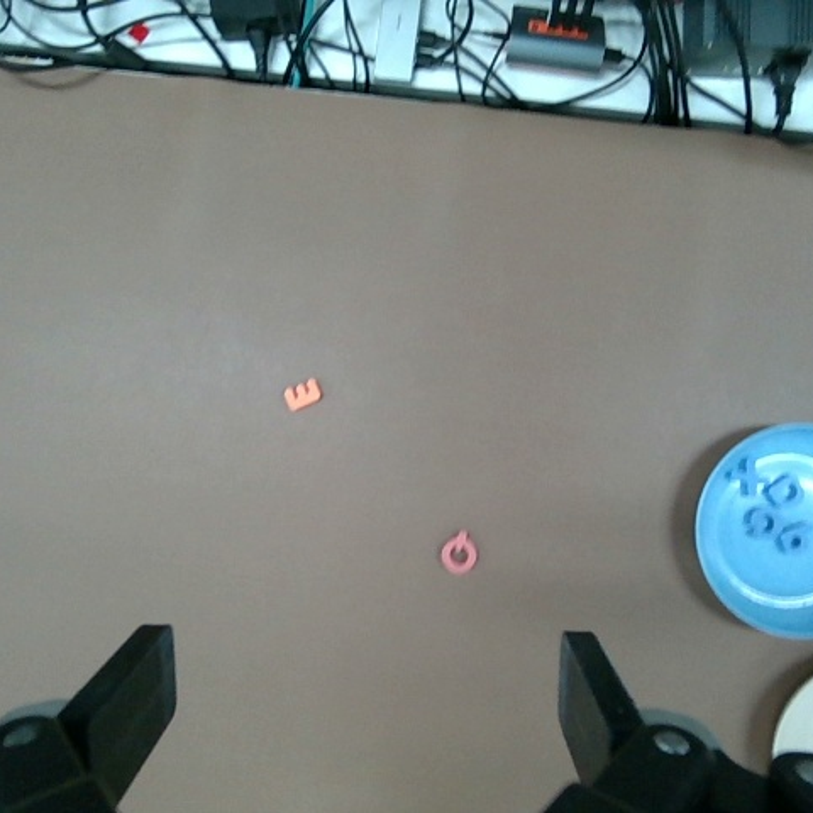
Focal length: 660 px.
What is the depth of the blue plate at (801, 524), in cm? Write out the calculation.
Actual size ≈ 19.8 cm
Edge pixels: (802, 424), (802, 637)
Size in pixels = 637 − 424 = 213 px
Distance = focal length × actual size / size in pixels = 660 × 19.8 / 213 = 61.4 cm
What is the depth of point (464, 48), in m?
0.65
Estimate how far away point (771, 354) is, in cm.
63.6
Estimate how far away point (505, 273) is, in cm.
64.4
